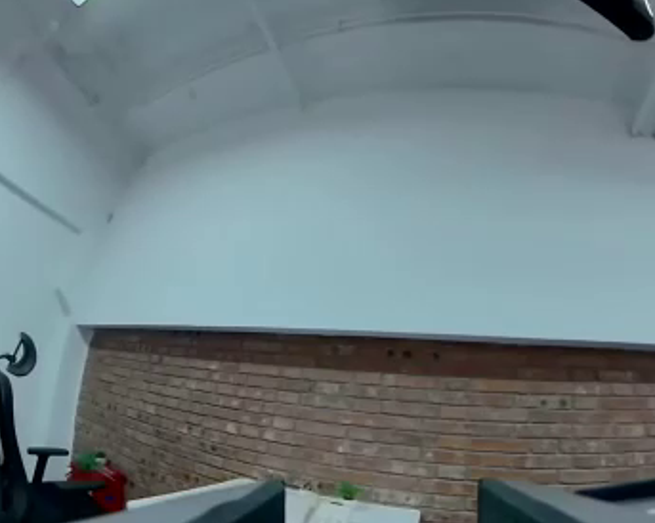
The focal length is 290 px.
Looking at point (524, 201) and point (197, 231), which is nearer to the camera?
point (524, 201)

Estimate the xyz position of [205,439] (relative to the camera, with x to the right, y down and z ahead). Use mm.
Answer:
(-618, 801, 1167)

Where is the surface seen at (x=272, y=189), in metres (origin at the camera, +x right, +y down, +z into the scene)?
(-0.304, -0.396, 1.647)

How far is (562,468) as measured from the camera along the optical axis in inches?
24.79

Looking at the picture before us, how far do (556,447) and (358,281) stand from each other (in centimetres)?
101.8

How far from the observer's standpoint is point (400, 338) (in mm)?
1119

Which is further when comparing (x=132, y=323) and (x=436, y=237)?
(x=132, y=323)

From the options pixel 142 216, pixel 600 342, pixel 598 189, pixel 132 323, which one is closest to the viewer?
pixel 600 342

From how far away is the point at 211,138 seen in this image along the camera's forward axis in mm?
2274

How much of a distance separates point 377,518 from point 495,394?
630 mm

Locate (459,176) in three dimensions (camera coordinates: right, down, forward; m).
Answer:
(0.596, -0.424, 1.292)

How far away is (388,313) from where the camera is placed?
1.05 meters

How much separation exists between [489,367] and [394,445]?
48.6cm

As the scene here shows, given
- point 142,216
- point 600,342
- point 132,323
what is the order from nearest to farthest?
point 600,342, point 132,323, point 142,216

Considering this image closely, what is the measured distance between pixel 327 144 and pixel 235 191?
0.59m

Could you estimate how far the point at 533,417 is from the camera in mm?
773

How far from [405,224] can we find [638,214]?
1.12 m

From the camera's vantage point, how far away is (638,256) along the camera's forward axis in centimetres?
81.7

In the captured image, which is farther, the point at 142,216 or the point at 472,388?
the point at 142,216

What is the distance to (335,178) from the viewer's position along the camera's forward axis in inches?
60.12

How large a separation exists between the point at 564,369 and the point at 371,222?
102.3 cm

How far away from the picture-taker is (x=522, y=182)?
3.853 feet

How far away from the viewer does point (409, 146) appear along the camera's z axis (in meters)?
1.50
